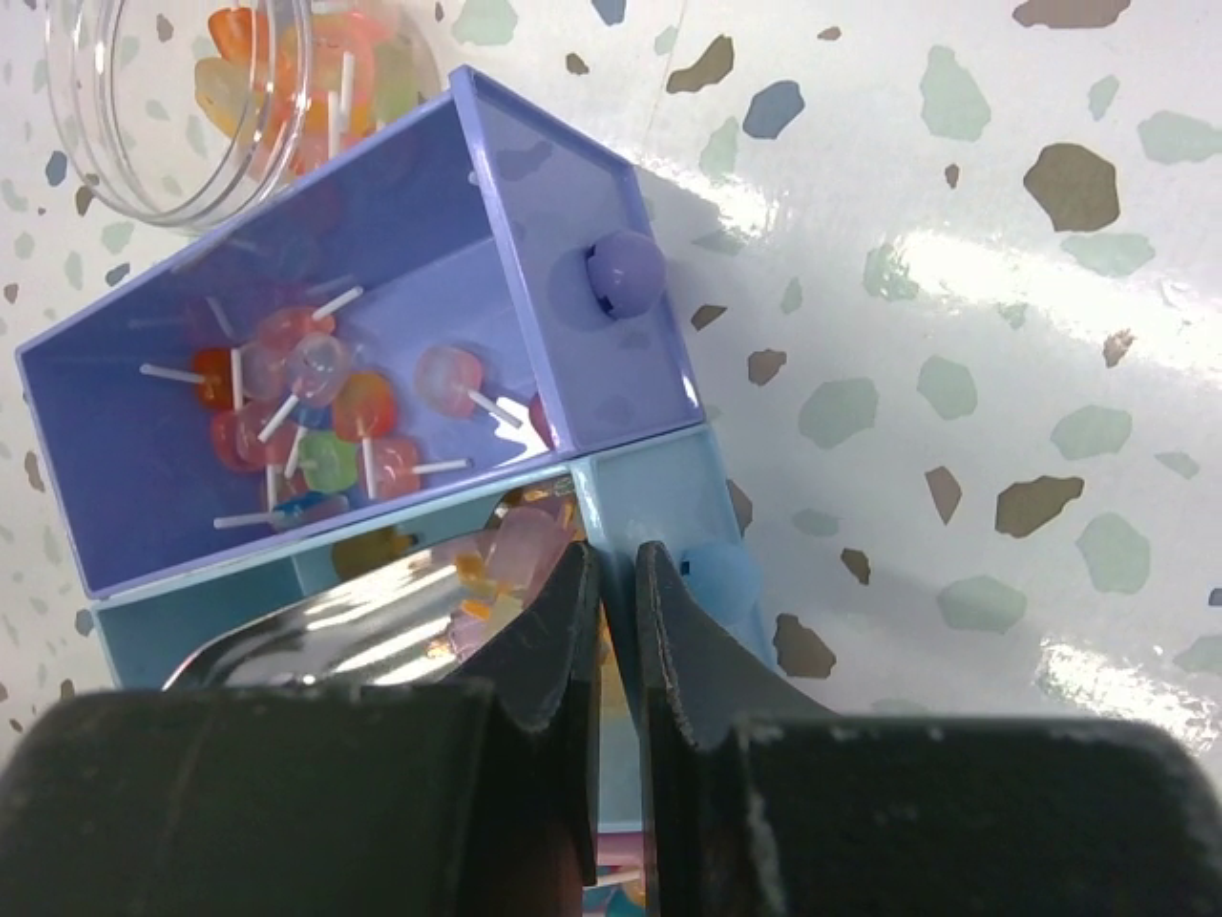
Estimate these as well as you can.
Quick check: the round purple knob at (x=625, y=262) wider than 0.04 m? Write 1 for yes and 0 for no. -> 0
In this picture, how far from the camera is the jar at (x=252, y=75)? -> The jar at (x=252, y=75) appears at a camera distance of 20.4 cm.
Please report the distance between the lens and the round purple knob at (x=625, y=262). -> From the viewpoint of this photo, the round purple knob at (x=625, y=262) is 15.5 cm away.
